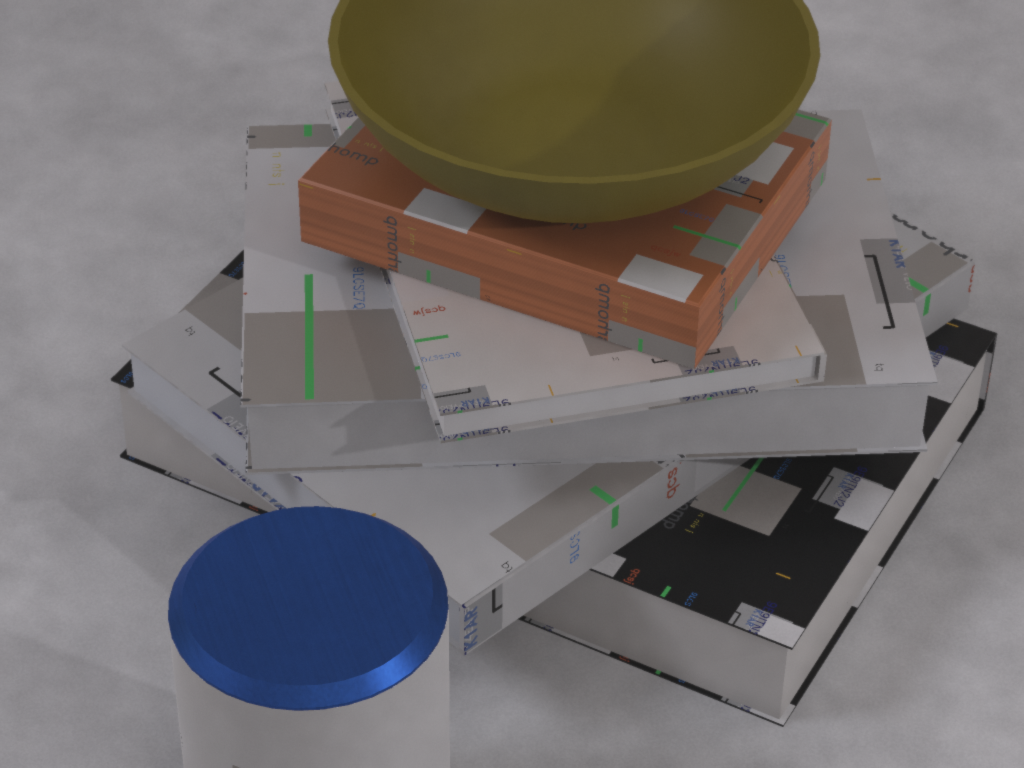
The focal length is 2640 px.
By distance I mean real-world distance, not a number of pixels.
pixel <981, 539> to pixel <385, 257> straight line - 8.7 inches
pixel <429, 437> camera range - 31.6 inches
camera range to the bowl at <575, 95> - 33.1 inches
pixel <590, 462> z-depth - 32.0 inches
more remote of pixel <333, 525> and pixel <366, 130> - pixel <366, 130>
